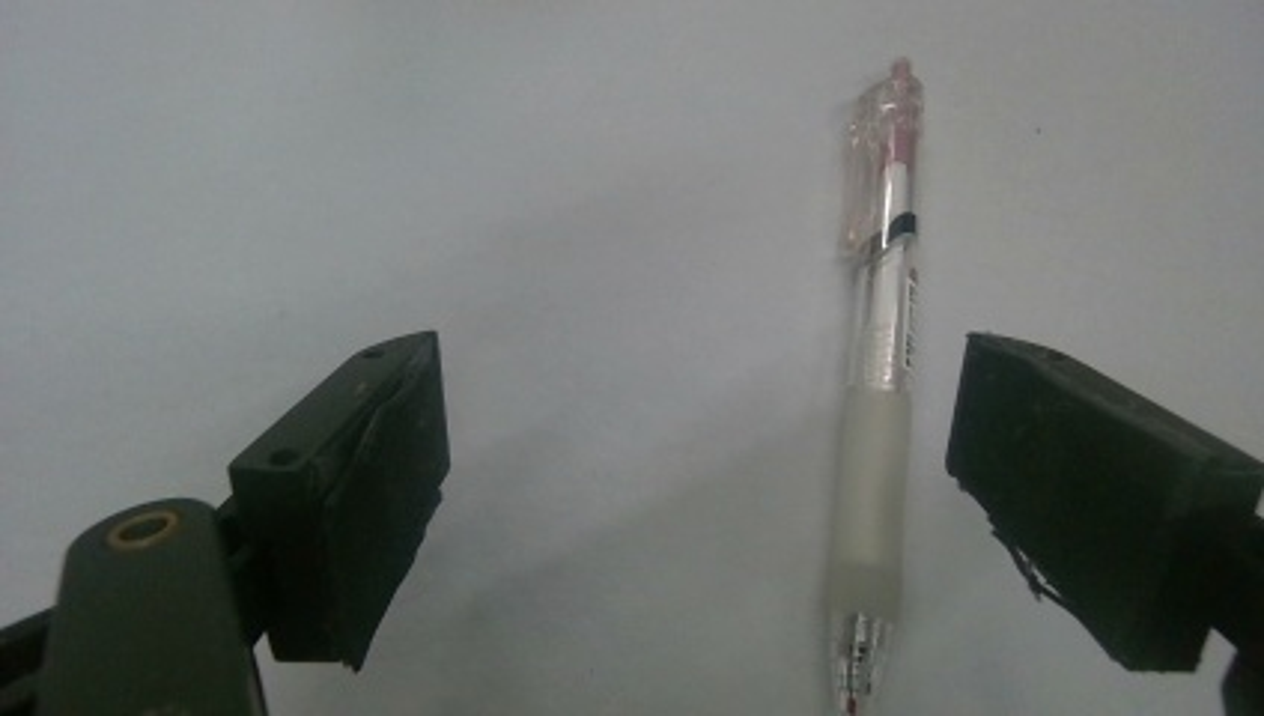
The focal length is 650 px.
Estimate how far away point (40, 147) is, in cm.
14.3
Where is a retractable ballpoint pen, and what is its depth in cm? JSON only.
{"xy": [883, 126], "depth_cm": 15.6}
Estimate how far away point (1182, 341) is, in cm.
13.5
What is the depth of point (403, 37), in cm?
16.6
